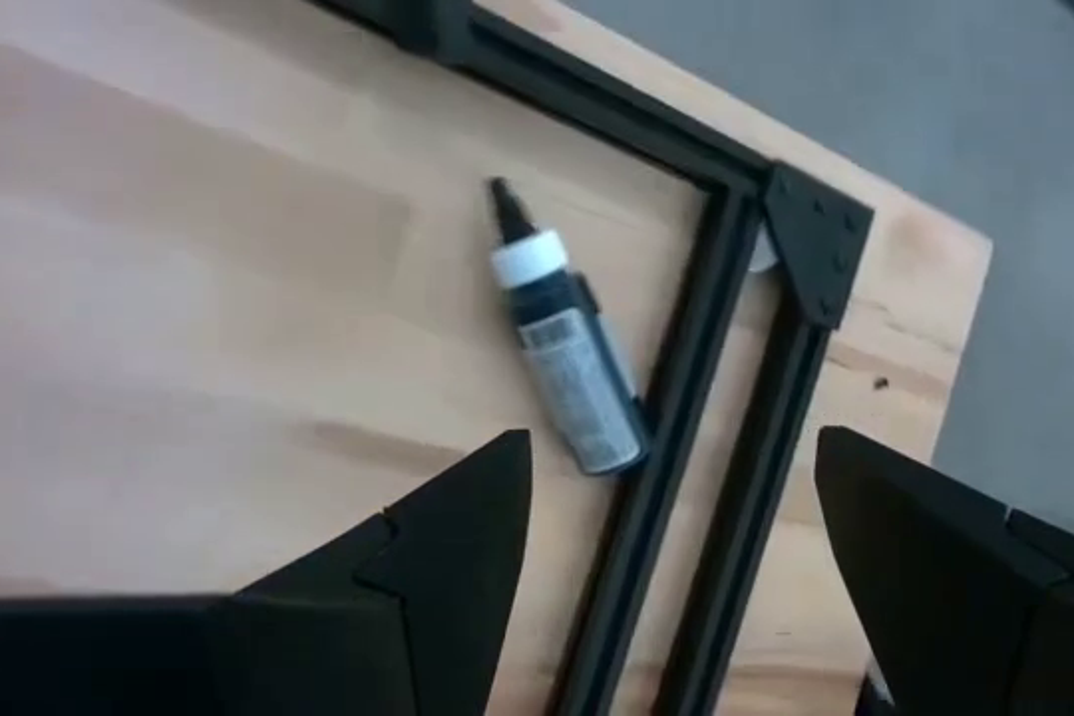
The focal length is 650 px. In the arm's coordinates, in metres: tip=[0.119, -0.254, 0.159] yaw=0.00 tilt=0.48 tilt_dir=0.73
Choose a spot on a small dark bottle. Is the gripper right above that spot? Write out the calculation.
Small dark bottle: at (585, 386)
Going straight down, the gripper lands at: (507, 380)
Gap right in the image ≈ 0.024 m
Gap up in the image ≈ -0.001 m
Image right, in the arm's axes = (cos(yaw), sin(yaw)) = (cos(0.00), sin(0.00)) = (1.000, 0.000)
Image up, in the arm's axes = (-sin(yaw), cos(yaw)) = (0.000, 1.000)
Move = gap right · image right + gap up · image up = 0.024 · (1.000, 0.000) + (-0.001) · (0.000, 1.000) = (0.024, -0.001) m
New position = tip + move = (0.119, -0.254) + (0.024, -0.001) = (0.143, -0.255) m
Distance to move = √(0.024² + (-0.001)²) = 0.024 m
Lined up (within 0.02 m)? 0.024 ≥ 0.02, so no
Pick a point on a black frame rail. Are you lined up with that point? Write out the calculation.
Black frame rail: at (448, 30)
Going straight down, the gripper lands at: (507, 380)
Gap right in the image ≈ -0.027 m
Gap up in the image ≈ 0.124 m
Image right, in the arm's axes = (cos(yaw), sin(yaw)) = (cos(0.00), sin(0.00)) = (1.000, 0.000)
Image up, in the arm's axes = (-sin(yaw), cos(yaw)) = (0.000, 1.000)
Move = gap right · image right + gap up · image up = -0.027 · (1.000, 0.000) + 0.124 · (0.000, 1.000) = (-0.027, 0.124) m
New position = tip + move = (0.119, -0.254) + (-0.027, 0.124) = (0.092, -0.130) m
Distance to move = √((-0.027)² + 0.124²) = 0.127 m
Lined up (within 0.02 m)? 0.127 ≥ 0.02, so no
